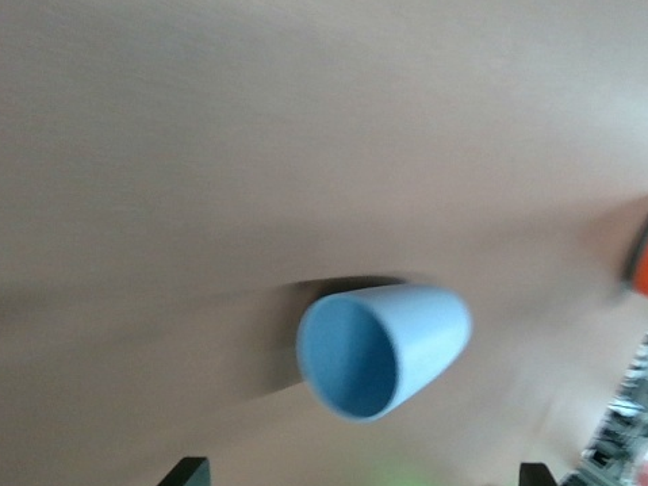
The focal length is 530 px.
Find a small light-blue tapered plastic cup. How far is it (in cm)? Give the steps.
Location: (374, 344)
Edges: (348, 292), (420, 388)
Apparent span = sqrt((420 - 348)**2 + (388 - 292)**2) = 120 px
True span ~ 7.3 cm
Depth = focal length * true span / apparent span = 530 * 7.3 / 120 = 32.2 cm
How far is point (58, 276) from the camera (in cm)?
20.0
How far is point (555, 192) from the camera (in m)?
0.513
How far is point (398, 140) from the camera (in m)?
0.310
